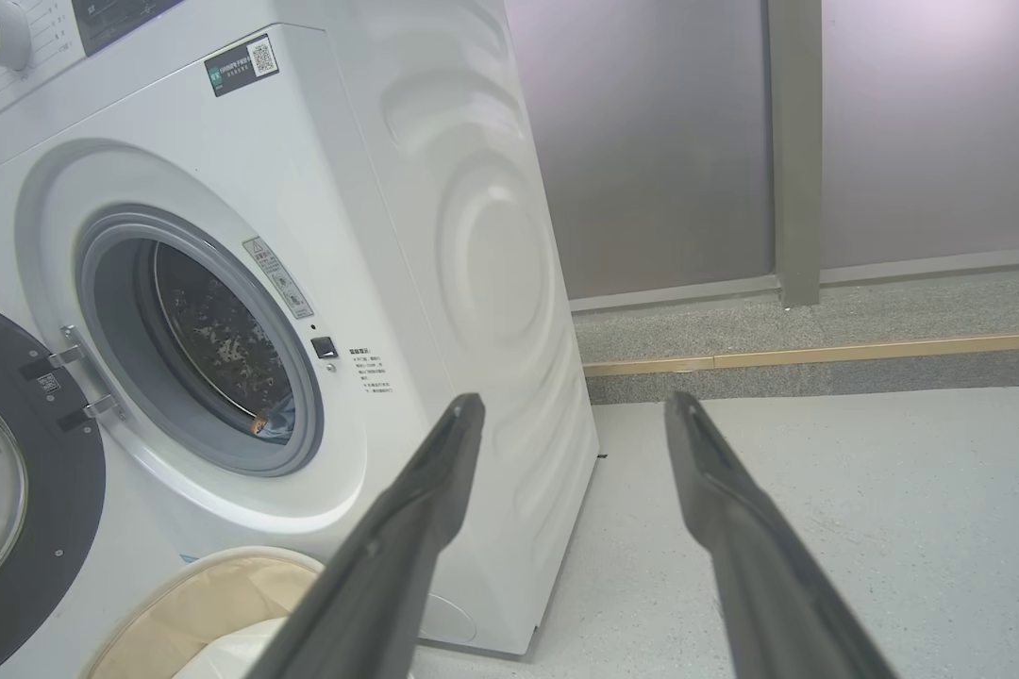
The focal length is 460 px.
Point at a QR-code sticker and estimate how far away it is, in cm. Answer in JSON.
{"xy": [244, 64], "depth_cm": 32.7}
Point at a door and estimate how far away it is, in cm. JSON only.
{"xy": [59, 490], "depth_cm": 52.2}
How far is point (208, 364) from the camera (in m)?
0.640
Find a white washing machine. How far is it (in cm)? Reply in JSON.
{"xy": [483, 235], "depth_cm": 55.3}
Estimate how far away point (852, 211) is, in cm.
113.4
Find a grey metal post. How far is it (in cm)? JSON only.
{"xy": [794, 141], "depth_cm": 104.4}
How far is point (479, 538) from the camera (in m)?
0.510
